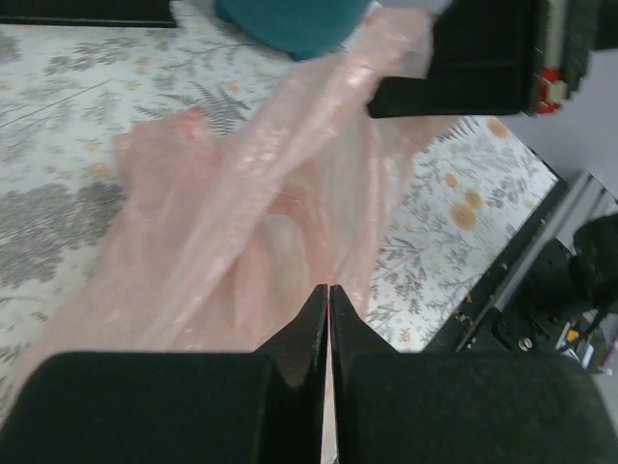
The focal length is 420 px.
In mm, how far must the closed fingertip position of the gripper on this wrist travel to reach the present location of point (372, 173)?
124

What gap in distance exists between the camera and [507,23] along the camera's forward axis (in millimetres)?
186

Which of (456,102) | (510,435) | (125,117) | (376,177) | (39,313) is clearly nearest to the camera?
(510,435)

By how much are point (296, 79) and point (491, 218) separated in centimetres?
41.9

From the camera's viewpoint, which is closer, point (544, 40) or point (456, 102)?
point (544, 40)

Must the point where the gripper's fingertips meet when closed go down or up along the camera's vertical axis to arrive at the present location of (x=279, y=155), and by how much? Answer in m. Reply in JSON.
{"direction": "up", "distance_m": 0.055}

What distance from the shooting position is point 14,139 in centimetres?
37.3

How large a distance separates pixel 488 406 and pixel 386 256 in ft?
1.369

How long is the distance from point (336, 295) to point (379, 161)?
0.138m

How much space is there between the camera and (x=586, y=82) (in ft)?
1.997

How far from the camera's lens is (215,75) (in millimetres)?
491

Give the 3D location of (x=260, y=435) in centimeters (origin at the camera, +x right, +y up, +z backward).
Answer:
(-0.4, -1.6, -3.3)

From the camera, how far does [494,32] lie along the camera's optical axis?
0.621 ft

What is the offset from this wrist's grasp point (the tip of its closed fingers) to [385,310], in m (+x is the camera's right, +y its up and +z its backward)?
(0.069, -0.058, -0.261)

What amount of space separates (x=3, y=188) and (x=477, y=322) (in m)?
0.460

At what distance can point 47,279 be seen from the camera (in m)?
0.327

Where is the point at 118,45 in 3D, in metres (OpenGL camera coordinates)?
(-0.206, 0.202, -0.464)

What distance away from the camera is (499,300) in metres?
0.462

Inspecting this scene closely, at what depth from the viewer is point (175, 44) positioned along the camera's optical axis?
493mm

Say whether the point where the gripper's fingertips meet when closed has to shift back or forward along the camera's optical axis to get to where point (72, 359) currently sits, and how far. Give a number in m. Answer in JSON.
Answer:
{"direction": "back", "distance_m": 0.112}

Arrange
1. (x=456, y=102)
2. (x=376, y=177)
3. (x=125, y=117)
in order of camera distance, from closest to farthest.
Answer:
(x=456, y=102), (x=376, y=177), (x=125, y=117)

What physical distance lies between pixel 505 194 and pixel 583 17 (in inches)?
17.16

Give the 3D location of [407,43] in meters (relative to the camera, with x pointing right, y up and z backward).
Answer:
(0.048, 0.092, -0.200)

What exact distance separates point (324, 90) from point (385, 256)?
0.908ft

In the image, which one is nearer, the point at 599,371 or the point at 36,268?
the point at 36,268

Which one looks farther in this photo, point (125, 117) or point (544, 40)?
point (125, 117)

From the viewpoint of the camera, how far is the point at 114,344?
23.6cm
